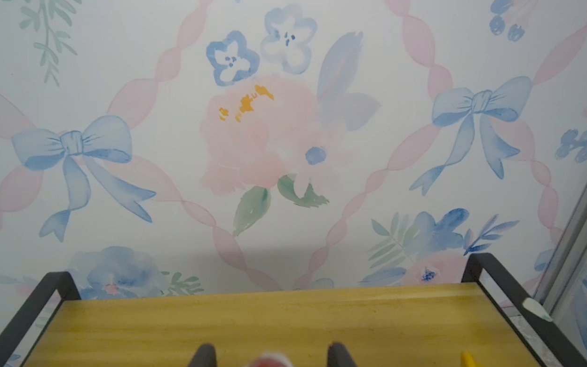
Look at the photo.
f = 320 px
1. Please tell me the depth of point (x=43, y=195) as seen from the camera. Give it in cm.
That's 41 centimetres.
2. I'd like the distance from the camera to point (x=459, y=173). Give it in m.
0.52 metres, roughly.
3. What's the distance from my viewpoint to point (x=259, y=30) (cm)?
Close to 37 centimetres.
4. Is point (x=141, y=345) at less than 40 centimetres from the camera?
yes
